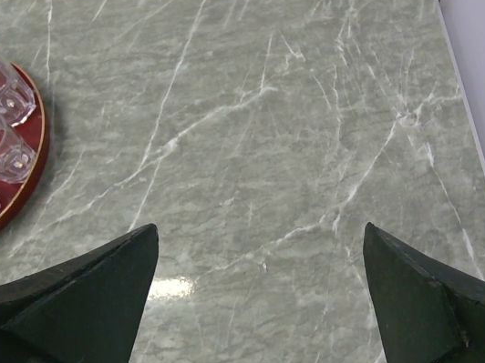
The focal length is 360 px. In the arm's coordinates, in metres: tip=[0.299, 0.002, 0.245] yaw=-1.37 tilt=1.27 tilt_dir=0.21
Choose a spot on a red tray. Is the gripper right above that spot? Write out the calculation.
Red tray: pixel (14, 196)
Spot straight below the gripper: (276, 296)
Error right in the image: about -0.301 m
Error up in the image: about 0.108 m
Image right, in the arm's axes = (cos(yaw), sin(yaw)) = (cos(-1.37), sin(-1.37)) = (0.199, -0.980)
Image up, in the arm's axes = (-sin(yaw), cos(yaw)) = (0.980, 0.199)
Move = error right * image right + error up * image up = -0.301 * (0.199, -0.980) + 0.108 * (0.980, 0.199) = (0.046, 0.316) m
New position = tip + move = (0.299, 0.002) + (0.046, 0.316) = (0.345, 0.318) m
Distance to move = sqrt(0.046^2 + 0.316^2) = 0.319 m
Lined up (within 0.02 m)? 0.319 >= 0.02, so no
